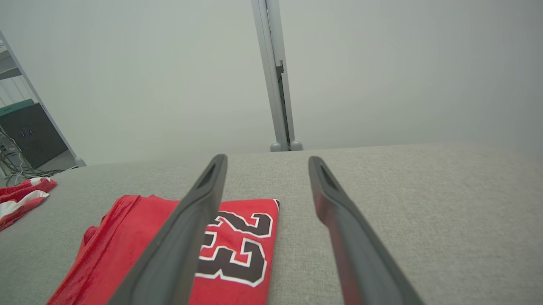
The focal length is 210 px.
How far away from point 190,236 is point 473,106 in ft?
2.499

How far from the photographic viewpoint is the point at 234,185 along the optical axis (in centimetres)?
32.4

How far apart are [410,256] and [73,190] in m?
0.578

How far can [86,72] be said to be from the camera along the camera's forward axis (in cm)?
71.5

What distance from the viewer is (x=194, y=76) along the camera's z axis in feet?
2.125

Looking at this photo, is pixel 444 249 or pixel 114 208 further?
pixel 114 208

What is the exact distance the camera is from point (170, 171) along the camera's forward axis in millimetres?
410

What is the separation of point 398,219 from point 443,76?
51.0 centimetres

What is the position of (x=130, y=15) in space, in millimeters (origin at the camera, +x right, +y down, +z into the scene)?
(-414, -400, 592)

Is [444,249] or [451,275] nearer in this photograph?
[451,275]

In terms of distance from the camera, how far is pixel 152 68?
25.99 inches

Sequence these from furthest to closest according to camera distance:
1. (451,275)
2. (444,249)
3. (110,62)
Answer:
(110,62) → (444,249) → (451,275)

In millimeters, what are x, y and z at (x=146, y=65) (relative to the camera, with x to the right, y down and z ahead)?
(-402, -274, 660)

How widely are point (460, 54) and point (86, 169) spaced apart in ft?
3.261

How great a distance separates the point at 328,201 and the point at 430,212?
0.213m

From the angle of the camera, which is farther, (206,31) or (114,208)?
(206,31)

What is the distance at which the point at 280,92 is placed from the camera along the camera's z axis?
639 millimetres

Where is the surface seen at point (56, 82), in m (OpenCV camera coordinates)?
(-0.829, -0.262, 0.764)

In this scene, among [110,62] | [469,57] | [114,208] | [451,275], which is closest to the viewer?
[451,275]

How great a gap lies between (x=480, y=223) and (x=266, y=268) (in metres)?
0.220

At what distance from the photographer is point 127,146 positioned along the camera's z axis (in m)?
0.856

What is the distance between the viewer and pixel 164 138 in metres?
0.795

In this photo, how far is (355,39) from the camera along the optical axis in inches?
20.50
